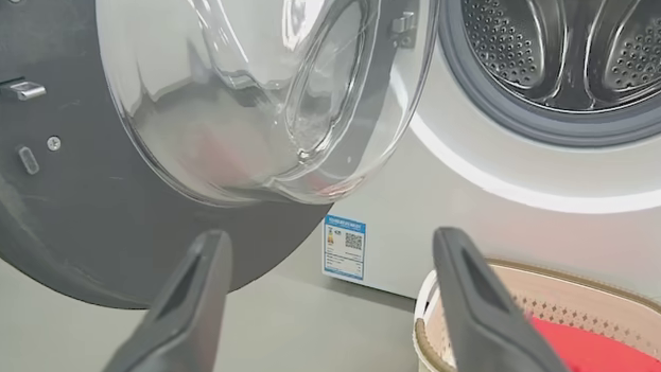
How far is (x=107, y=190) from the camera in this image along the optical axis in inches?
11.54

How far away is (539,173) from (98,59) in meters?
0.53

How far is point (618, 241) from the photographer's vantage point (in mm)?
640

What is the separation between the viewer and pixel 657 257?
63.3cm

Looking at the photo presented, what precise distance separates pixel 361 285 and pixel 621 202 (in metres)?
0.35

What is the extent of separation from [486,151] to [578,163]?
106 mm

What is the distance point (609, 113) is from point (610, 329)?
0.26m

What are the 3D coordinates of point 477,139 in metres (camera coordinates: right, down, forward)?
(0.183, -0.058, 0.642)

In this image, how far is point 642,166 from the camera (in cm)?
58.7

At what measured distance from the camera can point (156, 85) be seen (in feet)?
0.90

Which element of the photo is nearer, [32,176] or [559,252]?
[32,176]

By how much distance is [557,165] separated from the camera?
62.2 centimetres

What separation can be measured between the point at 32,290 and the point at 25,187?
436mm

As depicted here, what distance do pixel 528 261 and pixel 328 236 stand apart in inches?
10.77

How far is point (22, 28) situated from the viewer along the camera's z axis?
22.1 centimetres

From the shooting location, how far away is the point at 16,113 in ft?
0.77

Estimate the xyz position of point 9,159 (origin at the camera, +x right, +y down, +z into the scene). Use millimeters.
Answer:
(-153, -13, 242)

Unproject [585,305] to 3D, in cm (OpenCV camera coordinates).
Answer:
(31.9, 15.0, 64.5)

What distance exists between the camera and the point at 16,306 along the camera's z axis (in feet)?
1.95

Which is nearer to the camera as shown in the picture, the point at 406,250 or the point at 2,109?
the point at 2,109
